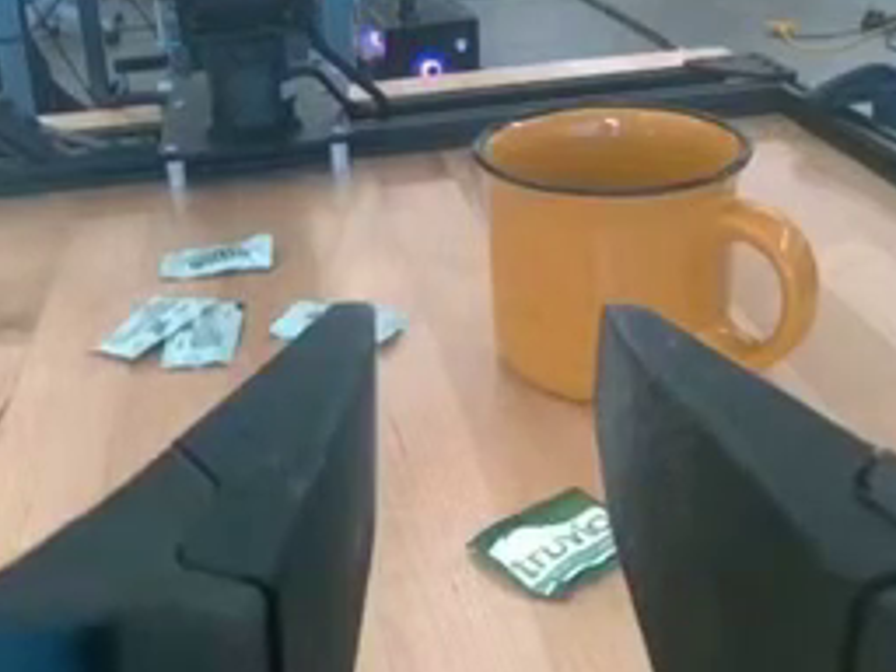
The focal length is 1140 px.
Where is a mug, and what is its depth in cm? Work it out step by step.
Pixel: (617, 211)
Opposite edges: (490, 271), (779, 215)
Span in the image = sqrt((779 - 490)**2 + (271 - 215)**2) = 294 px
Actual span ~ 11.3 cm
Depth = focal length * actual span / span in the image = 1140 * 11.3 / 294 = 43.8 cm
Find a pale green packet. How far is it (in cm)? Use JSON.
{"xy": [547, 544], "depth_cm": 37.3}
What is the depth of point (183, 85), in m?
0.797
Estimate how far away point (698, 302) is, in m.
0.441
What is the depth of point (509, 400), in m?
0.465
